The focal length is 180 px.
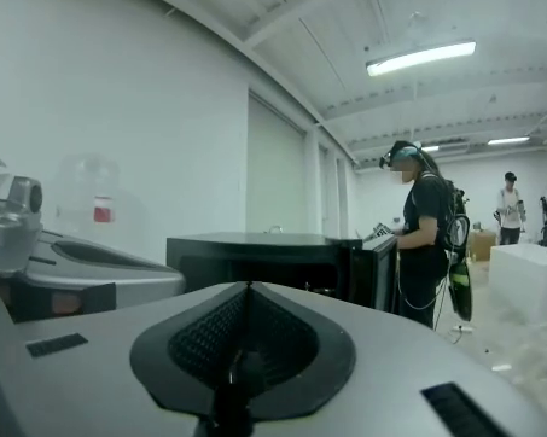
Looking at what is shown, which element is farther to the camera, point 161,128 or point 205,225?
point 205,225

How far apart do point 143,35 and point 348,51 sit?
6.411 ft

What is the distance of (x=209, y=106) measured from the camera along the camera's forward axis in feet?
3.853

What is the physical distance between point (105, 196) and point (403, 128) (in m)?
4.433

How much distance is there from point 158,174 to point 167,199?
6.27 inches

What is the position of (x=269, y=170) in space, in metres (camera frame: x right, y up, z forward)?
(-0.037, 0.535, 2.000)

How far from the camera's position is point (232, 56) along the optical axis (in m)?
1.316

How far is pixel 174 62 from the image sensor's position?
2.878 ft

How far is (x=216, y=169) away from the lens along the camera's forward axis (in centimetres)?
127.2

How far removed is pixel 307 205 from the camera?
2.833 metres

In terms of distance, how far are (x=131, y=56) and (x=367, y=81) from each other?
2598 mm

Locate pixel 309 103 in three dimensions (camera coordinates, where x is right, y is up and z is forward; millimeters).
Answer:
(533, 1575, 2203)

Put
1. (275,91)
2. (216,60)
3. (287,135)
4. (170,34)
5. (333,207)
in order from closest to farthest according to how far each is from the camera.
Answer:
1. (170,34)
2. (216,60)
3. (275,91)
4. (287,135)
5. (333,207)

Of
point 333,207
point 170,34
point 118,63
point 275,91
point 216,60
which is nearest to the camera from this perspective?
point 118,63

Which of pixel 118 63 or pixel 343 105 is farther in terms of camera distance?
pixel 343 105

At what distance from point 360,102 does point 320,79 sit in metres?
0.814

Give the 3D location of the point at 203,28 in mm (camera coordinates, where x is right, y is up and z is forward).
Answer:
(-590, 1653, 1007)

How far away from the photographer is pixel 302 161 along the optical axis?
2.745 meters

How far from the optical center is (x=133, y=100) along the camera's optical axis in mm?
727

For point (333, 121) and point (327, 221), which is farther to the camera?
point (327, 221)

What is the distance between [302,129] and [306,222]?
4.884 feet

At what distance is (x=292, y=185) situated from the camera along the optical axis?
8.085ft

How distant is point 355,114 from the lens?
2389mm
